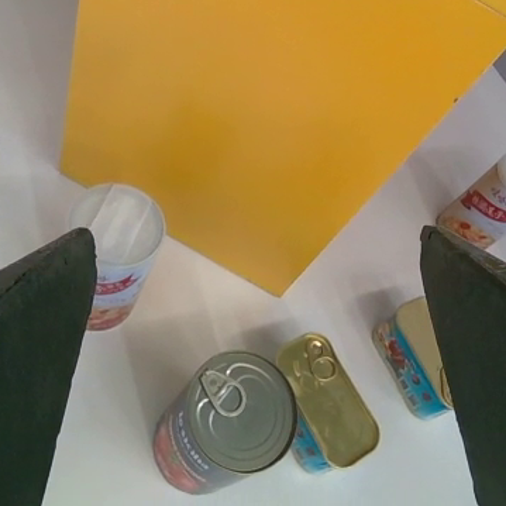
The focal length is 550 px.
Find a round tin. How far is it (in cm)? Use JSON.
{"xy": [121, 279], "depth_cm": 37.3}
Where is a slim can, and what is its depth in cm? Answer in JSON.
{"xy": [406, 346], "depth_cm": 49.1}
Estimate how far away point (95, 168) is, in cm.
48.8
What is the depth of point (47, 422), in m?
0.117
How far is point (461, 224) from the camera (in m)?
0.615
